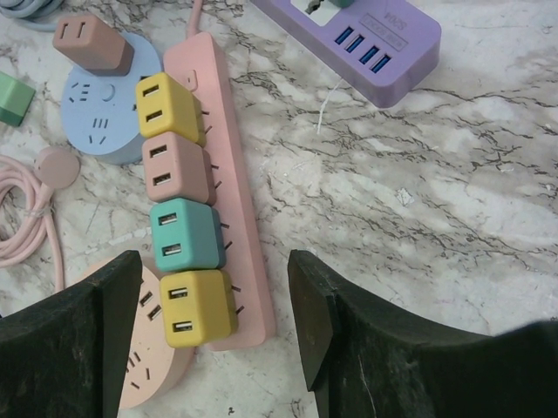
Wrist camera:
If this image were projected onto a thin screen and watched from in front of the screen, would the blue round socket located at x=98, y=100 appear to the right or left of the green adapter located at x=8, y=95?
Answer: Right.
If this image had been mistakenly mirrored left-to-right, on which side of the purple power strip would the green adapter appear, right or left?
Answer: Right.
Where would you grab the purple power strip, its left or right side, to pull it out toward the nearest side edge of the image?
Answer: Right.
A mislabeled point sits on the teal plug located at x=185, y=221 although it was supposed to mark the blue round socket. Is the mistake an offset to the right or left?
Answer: Right.
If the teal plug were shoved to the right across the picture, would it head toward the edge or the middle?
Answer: The middle.
